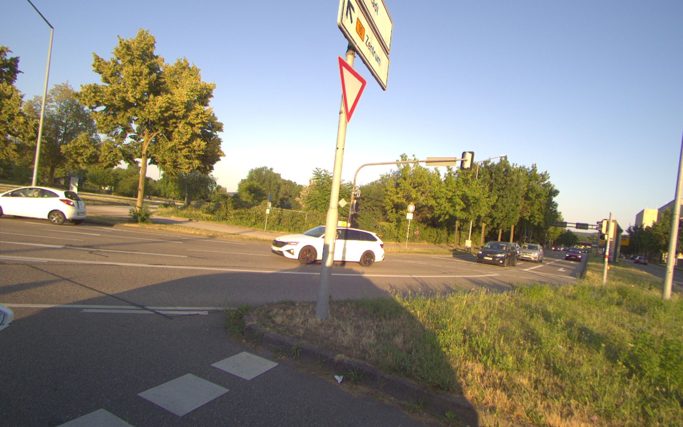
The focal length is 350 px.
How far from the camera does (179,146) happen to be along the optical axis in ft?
60.3

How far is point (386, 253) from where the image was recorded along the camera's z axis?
14.5 meters

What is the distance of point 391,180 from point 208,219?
57.7 feet

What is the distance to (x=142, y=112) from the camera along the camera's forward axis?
724 inches

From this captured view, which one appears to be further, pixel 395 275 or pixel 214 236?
pixel 214 236

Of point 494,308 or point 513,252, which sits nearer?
point 494,308

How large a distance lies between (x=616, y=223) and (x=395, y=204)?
19.0 m

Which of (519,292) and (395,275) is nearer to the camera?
(519,292)

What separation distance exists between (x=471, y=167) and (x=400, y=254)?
304 inches

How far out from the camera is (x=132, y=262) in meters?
8.50

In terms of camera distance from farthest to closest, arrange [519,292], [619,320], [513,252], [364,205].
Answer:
[364,205] > [513,252] > [519,292] > [619,320]

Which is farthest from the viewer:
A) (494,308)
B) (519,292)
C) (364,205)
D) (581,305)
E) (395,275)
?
(364,205)

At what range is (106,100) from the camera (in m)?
18.5

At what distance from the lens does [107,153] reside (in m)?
19.5

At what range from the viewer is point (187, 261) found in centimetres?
991

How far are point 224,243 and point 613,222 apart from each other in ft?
61.5

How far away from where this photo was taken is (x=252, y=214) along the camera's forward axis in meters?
30.7

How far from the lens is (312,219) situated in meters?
30.9

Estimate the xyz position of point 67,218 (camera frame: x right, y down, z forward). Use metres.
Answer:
(-11.65, -0.17, 14.86)

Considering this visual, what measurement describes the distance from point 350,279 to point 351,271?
2.12 m

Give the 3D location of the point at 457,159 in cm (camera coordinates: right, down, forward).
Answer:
(618, -331, 1895)

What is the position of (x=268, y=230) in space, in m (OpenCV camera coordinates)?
(-5.96, 0.60, 27.96)

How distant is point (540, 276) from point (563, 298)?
11.4 metres
